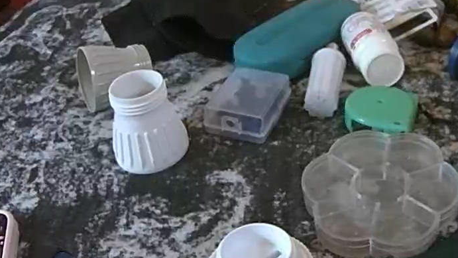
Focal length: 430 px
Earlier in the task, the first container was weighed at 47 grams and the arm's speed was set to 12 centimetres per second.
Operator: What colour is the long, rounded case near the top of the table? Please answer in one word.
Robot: Teal
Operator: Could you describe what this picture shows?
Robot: Several small plastic containers, including a clear box, a flower-shaped clear organizer and some white pieces, are spread out on a dark surface with a mottled pale pattern.
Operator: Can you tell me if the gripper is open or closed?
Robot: I can't tell, because the gripper's fingers aren't clearly visible in this picture.
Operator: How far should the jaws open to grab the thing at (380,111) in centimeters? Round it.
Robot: 6
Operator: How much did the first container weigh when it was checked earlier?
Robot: The first container weighed 47 grams.
